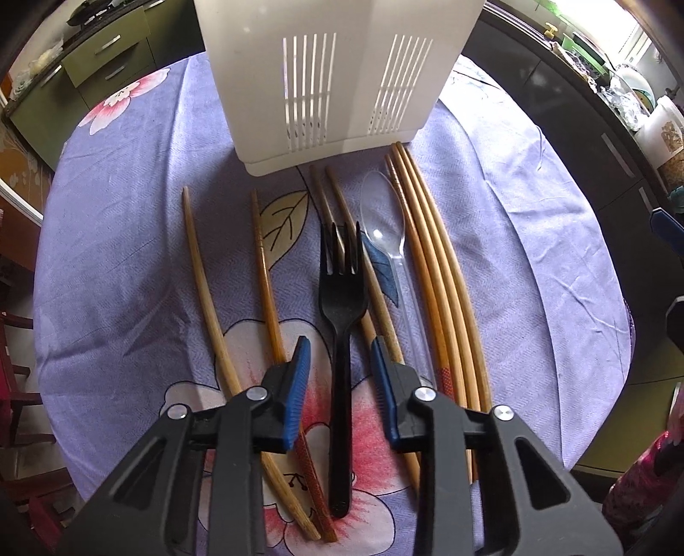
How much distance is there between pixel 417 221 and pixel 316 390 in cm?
11.5

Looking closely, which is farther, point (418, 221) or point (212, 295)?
point (418, 221)

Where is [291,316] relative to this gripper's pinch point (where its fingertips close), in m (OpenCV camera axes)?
(-0.025, -0.016, 0.006)

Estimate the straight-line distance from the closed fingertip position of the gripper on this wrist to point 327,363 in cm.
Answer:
1.0

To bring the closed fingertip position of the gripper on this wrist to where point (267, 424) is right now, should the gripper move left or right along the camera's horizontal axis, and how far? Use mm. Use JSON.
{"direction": "left", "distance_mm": 22}

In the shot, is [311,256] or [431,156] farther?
[431,156]

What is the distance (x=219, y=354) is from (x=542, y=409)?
22.0 cm

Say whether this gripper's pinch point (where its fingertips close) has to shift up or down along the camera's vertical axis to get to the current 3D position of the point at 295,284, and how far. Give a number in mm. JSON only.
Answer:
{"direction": "up", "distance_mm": 33}

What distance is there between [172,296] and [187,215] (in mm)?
53

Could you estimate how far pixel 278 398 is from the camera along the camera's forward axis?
0.078m

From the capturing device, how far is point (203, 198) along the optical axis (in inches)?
5.90

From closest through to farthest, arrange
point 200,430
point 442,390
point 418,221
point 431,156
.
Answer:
point 200,430 → point 442,390 → point 418,221 → point 431,156

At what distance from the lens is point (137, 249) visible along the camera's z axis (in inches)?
5.39

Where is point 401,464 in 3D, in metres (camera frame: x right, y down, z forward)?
(0.035, 0.103, 0.119)

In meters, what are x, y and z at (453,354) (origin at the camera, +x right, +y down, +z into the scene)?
(0.064, 0.042, 0.135)

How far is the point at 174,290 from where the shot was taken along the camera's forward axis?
132 millimetres

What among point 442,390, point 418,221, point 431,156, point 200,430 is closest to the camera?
point 200,430

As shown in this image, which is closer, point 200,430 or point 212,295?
point 200,430

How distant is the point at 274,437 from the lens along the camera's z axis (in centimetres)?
6.4

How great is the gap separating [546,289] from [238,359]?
220 millimetres

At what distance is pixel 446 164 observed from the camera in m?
0.177

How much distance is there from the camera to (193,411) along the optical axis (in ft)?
0.379

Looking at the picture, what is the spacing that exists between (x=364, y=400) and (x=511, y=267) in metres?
0.137

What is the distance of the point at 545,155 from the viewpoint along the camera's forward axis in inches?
8.25

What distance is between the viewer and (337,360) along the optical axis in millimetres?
124

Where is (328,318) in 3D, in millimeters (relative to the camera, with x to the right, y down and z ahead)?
(-6, 19, 133)

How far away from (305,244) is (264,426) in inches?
4.04
